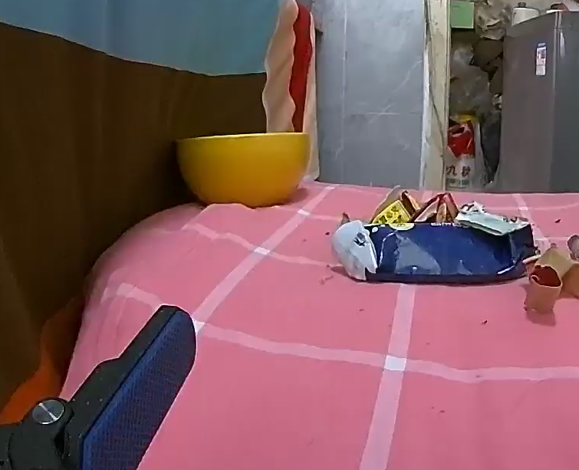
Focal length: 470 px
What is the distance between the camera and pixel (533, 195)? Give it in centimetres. About 48.7 centimetres.
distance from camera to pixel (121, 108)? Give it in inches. About 12.1 inches.
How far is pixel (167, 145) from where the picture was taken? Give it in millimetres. About 414 millimetres.
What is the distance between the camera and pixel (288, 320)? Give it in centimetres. About 24.7 centimetres.
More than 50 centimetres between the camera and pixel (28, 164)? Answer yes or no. No.
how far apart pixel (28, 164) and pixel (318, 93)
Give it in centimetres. About 73.1 centimetres.
